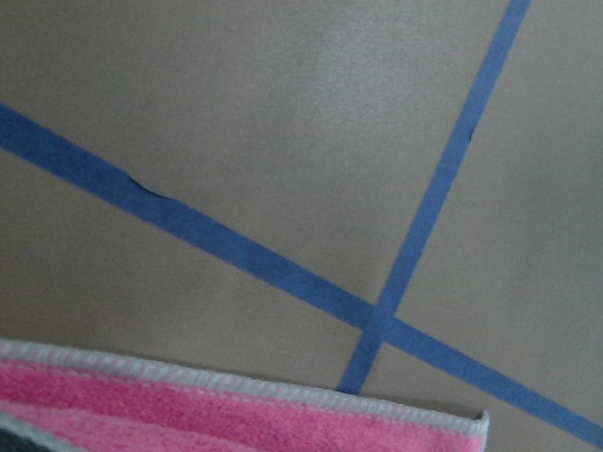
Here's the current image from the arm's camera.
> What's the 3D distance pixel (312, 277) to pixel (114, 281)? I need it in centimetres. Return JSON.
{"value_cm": 6.5}
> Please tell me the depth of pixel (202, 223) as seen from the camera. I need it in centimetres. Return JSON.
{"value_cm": 15.4}
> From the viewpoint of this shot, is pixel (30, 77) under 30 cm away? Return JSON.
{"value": true}
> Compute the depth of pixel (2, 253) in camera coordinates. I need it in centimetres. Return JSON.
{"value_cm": 13.1}
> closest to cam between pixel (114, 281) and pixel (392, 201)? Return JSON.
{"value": "pixel (114, 281)"}
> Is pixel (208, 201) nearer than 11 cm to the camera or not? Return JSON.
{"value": false}
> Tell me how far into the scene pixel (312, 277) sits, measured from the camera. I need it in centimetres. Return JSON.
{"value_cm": 17.1}
